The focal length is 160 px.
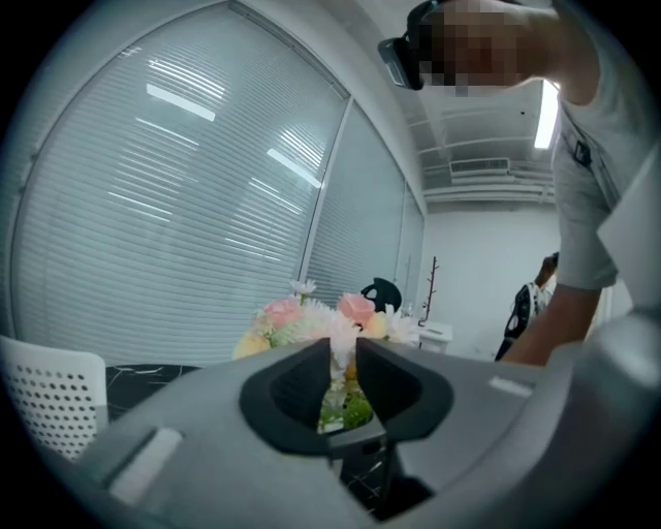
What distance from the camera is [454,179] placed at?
210.1cm

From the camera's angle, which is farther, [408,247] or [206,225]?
[408,247]

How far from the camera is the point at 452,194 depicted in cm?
217.4

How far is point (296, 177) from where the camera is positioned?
65.9cm

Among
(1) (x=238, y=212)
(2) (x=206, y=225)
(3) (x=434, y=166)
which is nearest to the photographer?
(2) (x=206, y=225)

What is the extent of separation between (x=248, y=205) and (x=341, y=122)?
0.879 metres

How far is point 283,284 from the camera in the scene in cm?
66.1

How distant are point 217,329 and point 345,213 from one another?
0.872 metres

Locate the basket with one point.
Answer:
(46, 404)

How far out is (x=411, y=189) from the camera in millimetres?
1851

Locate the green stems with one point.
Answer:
(356, 411)

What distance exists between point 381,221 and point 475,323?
2.377 m

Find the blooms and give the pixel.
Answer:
(320, 316)

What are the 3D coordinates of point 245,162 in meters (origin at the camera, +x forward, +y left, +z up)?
(0.481, 0.339, 0.387)

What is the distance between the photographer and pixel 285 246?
2.147 ft

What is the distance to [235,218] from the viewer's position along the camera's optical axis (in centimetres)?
49.1

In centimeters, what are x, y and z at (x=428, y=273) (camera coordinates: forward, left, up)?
(243.0, -159.6, -14.8)

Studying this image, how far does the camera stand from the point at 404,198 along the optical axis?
1.699 metres

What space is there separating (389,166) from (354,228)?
97.0cm

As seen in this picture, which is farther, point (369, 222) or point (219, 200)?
point (369, 222)
